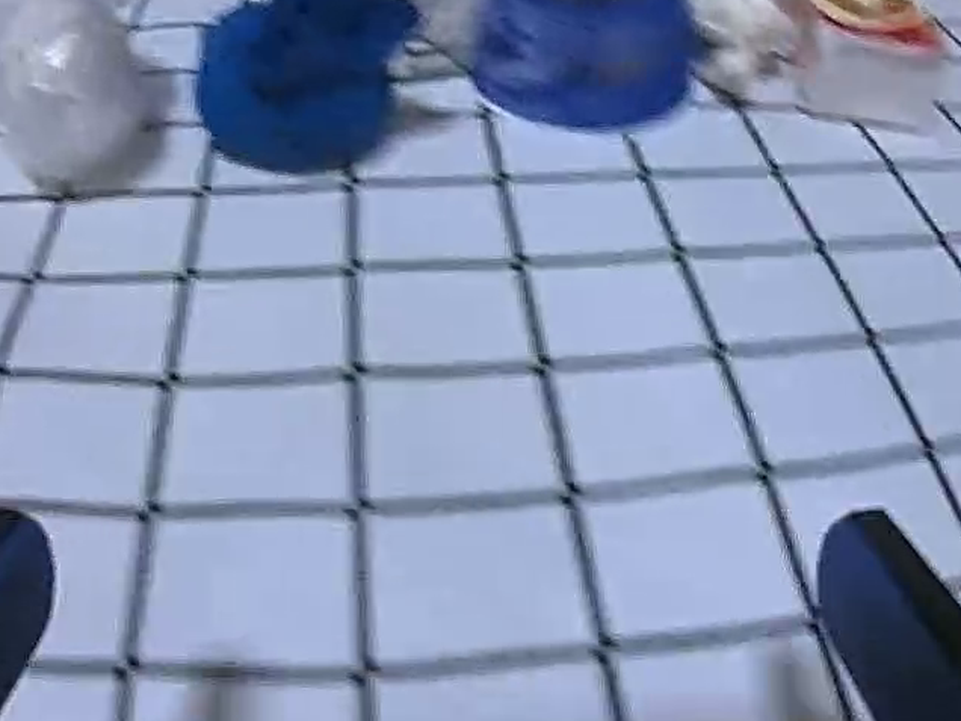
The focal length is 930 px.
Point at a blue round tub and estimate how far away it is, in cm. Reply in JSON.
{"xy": [584, 41], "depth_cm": 28.2}
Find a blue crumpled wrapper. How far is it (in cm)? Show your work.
Location: (304, 71)
Edges: (201, 36), (395, 84)
Apparent span = √((395 - 201)² + (84 - 36)²) = 200 px
True span ≈ 6.1 cm
Depth = focal length × true span / apparent span = 930 × 6.1 / 200 = 28.4 cm
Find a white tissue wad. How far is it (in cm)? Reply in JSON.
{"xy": [735, 18], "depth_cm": 30.9}
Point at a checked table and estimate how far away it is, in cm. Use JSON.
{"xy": [455, 366], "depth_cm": 22.1}
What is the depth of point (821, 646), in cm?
16.0
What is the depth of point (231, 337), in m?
0.228
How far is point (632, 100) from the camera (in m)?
0.295
